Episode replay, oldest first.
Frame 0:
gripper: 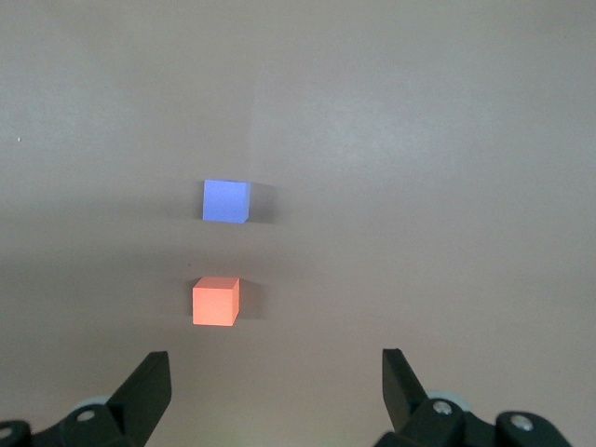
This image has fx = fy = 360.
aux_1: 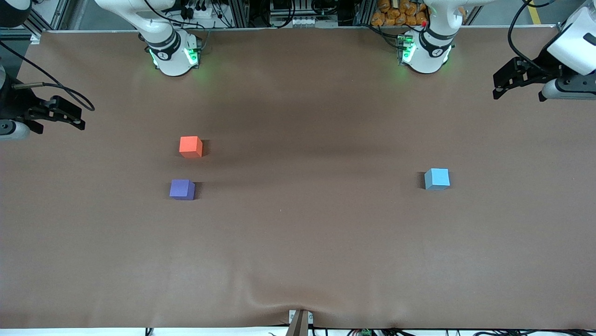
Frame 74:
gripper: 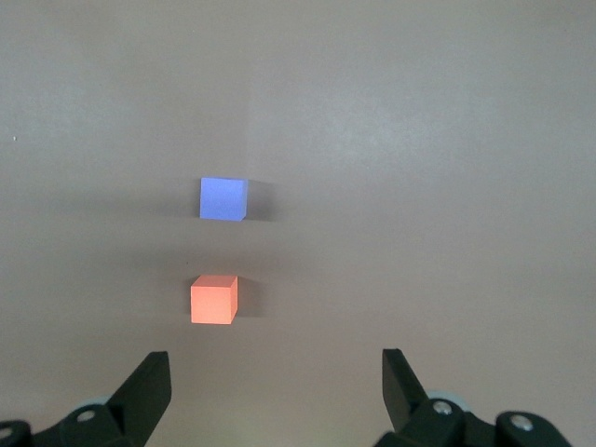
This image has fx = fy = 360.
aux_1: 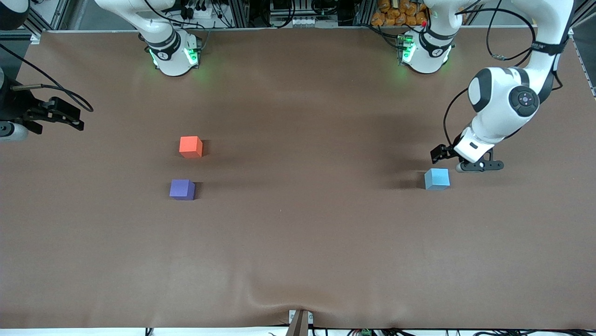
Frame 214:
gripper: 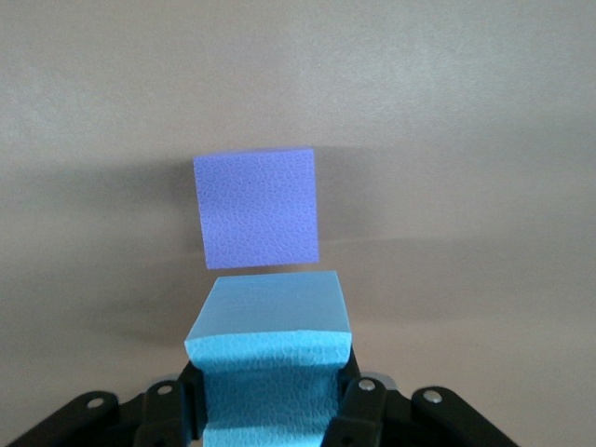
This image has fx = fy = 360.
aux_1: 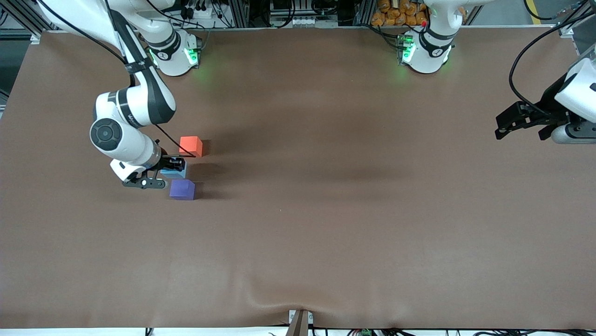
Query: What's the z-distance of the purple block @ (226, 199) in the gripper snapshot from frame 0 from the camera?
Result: I'd estimate 0.529 meters.
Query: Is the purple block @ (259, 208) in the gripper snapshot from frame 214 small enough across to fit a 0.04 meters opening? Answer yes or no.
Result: No.
